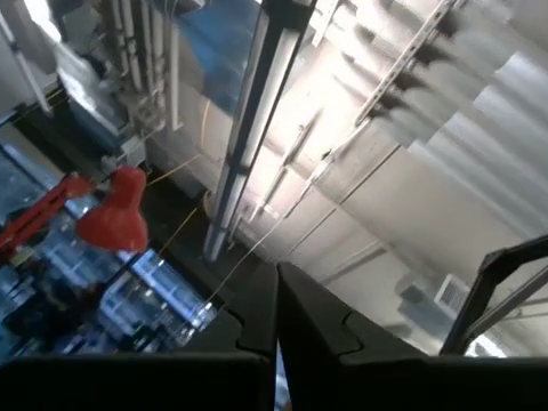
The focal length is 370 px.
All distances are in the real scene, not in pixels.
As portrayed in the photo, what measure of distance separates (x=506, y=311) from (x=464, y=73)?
109.5 cm

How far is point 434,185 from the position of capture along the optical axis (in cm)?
209.6

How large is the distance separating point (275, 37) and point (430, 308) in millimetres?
2106

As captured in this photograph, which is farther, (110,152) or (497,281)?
(110,152)

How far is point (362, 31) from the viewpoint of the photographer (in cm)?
164.0

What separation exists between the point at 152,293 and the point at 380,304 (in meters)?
2.420

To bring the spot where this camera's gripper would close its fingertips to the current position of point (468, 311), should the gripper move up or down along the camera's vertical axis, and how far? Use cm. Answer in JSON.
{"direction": "down", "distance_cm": 19.9}

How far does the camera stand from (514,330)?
2399 mm

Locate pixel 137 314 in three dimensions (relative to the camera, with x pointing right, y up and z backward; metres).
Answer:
(-1.504, -1.200, -3.955)

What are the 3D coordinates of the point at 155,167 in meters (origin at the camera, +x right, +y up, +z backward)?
(-1.434, 0.463, -4.392)

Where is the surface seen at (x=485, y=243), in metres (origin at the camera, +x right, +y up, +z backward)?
(1.204, -0.219, -2.182)

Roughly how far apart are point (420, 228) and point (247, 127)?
1.283m

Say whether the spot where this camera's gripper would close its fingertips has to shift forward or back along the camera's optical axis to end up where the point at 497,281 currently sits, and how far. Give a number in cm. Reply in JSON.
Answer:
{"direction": "forward", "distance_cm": 69.5}

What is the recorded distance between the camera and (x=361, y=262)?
306.5 centimetres

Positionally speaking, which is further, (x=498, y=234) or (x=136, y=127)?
(x=136, y=127)

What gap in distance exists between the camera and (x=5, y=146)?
443.0 cm

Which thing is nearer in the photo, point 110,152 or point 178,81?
point 178,81

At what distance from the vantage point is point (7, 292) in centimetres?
384.5

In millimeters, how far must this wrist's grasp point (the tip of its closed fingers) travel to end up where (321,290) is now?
26

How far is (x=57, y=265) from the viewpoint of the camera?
400.6cm

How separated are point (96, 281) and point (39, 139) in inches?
81.32

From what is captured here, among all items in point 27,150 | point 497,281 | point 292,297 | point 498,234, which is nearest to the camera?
point 292,297

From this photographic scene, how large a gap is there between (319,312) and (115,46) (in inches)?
143.28

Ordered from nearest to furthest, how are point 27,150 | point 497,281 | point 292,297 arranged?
point 292,297 < point 497,281 < point 27,150

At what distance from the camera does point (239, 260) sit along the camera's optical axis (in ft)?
14.279

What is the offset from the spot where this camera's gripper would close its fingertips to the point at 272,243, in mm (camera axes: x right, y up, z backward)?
(-28, -369, -3665)

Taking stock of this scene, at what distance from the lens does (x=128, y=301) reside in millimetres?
3986
